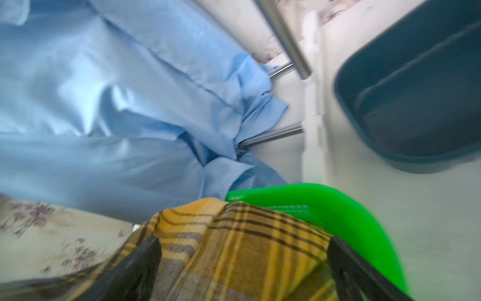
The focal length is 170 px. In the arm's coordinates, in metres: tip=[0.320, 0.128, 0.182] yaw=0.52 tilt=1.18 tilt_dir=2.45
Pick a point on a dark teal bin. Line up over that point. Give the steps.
Dark teal bin: pixel (416, 90)
Where the gripper would land: (292, 252)
Offset right in the image ~ 0.146 m
Offset up in the image ~ 0.171 m
Image right, in the arm's axes = (cos(yaw), sin(yaw)) = (cos(0.52), sin(0.52)) = (0.868, 0.497)
Image up, in the arm's axes = (-sin(yaw), cos(yaw)) = (-0.497, 0.868)
Move = offset right * image right + offset up * image up = 0.146 * (0.868, 0.497) + 0.171 * (-0.497, 0.868) = (0.042, 0.221) m
New position = tip + move = (0.320, 0.128) + (0.042, 0.221) = (0.362, 0.349) m
Length of the move = sqrt(0.042**2 + 0.221**2) = 0.225 m
Lined up before moving (within 0.02 m)? 0.225 >= 0.02, so no
